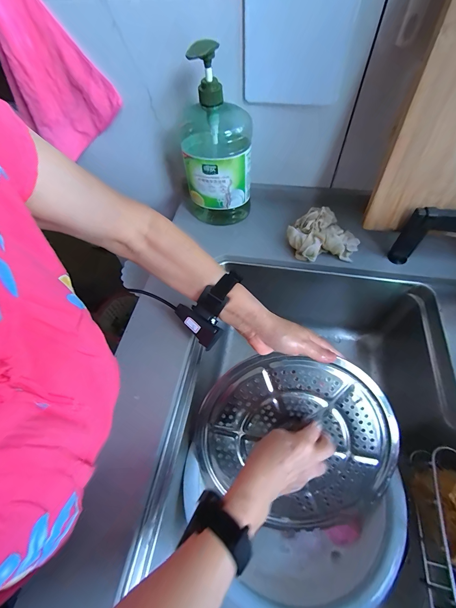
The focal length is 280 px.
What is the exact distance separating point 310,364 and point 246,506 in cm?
19.5

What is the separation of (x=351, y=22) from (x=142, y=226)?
0.398m

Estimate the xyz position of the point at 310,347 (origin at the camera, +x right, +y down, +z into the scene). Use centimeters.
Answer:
(11.2, 5.9, 37.1)

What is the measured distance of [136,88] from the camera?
1.592 ft

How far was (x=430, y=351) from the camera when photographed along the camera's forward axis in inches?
18.32

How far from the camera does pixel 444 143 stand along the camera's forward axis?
37.1 centimetres

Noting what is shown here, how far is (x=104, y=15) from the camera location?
41.4cm

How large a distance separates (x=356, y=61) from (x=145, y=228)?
0.393 meters

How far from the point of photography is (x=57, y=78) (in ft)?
1.585

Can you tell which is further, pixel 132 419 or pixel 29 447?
pixel 132 419

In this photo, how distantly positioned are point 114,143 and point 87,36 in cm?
16.6

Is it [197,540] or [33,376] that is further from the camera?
[197,540]

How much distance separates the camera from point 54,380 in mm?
207

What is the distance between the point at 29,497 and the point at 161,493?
0.802 feet

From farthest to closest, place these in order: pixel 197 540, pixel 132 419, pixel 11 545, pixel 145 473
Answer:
pixel 132 419 → pixel 145 473 → pixel 197 540 → pixel 11 545

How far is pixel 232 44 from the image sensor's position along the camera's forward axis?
40.7cm

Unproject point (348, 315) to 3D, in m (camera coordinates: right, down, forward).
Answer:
(0.294, 0.027, 0.673)

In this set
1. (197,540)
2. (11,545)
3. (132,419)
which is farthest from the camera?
(132,419)

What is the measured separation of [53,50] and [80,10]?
0.081 meters

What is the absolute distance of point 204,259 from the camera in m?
0.375

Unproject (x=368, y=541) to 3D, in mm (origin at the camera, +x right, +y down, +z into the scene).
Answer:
(207, 351, 406)

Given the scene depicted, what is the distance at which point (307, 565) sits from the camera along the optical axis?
412 mm

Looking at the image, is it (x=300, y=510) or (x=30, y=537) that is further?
(x=300, y=510)
